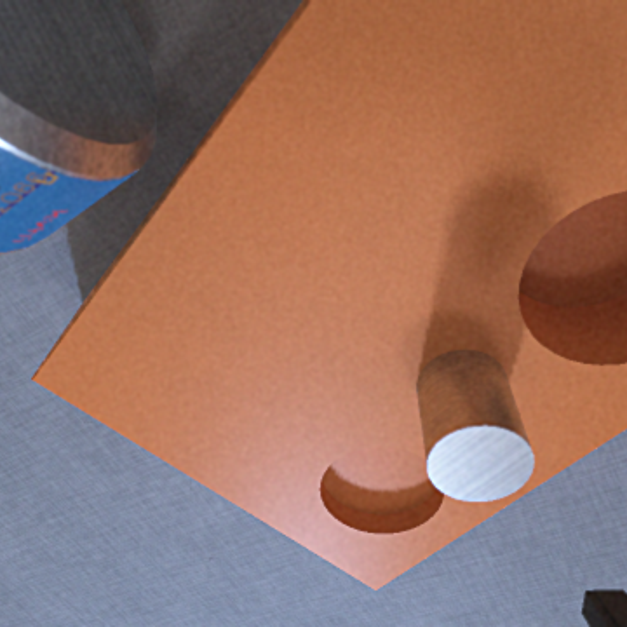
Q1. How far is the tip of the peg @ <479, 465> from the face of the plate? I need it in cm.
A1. 2.6 centimeters

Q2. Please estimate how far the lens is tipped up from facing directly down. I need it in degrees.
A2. 32 deg

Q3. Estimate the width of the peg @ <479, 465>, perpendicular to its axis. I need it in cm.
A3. 2.1 centimeters

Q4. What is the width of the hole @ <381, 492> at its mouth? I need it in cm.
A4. 3.3 centimeters

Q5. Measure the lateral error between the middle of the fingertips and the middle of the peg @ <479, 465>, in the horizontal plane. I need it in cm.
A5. 3.8 centimeters

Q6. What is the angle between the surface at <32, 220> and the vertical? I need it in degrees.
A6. 29 deg

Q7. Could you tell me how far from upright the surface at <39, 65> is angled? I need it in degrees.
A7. 0 deg

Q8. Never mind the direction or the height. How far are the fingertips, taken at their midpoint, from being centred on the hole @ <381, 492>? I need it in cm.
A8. 4.9 centimeters

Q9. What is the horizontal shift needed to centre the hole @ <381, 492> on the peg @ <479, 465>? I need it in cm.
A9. 4.0 centimeters

